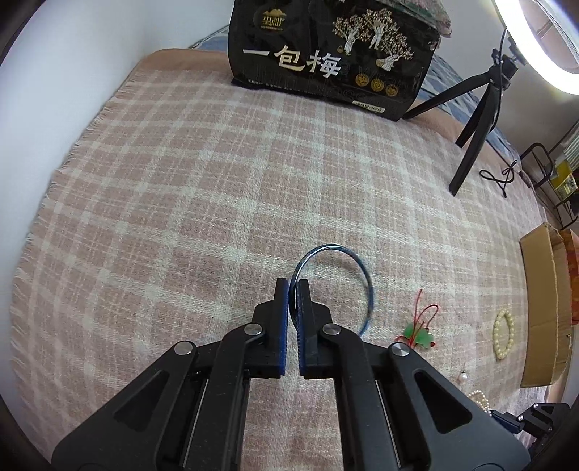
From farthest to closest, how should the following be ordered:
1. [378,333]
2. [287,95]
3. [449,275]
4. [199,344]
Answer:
[287,95] → [449,275] → [378,333] → [199,344]

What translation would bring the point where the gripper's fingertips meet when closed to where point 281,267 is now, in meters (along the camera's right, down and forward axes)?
(-0.006, -0.008, 0.018)

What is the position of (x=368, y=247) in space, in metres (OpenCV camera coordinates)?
(0.061, 0.015, 0.166)

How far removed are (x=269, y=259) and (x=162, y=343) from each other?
0.093 meters

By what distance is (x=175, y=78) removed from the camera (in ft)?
0.735

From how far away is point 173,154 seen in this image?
17.2 cm

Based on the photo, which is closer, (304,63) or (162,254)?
(162,254)

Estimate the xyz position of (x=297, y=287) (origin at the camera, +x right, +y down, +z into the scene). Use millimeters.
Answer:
(4, 31, 115)

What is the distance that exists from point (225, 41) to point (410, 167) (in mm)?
454

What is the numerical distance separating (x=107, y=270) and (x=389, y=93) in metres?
0.335

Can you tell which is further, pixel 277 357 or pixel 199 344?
pixel 199 344

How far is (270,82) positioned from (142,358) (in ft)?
0.969

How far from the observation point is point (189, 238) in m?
0.145

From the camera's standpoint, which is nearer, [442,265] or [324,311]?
[324,311]

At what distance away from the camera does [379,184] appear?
0.196 m

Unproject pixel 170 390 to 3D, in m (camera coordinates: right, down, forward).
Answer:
(-0.035, 0.047, 0.045)

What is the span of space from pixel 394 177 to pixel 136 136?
269 mm

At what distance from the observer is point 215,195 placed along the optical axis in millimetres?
163

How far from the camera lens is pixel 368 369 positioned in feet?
0.186

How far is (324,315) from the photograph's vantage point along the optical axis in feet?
0.300

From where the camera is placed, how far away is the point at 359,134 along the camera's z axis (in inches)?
8.82

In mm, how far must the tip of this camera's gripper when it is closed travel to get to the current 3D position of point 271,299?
18

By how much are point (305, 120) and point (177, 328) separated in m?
0.222

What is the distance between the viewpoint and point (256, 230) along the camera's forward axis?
0.157 m

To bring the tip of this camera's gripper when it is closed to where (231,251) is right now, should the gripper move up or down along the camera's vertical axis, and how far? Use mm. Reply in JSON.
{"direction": "up", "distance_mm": 19}

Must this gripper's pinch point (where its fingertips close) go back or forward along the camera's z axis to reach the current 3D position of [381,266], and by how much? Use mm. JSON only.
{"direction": "forward", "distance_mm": 31}

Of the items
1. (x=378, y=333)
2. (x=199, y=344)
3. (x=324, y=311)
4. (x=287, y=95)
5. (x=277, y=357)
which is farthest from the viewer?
(x=287, y=95)
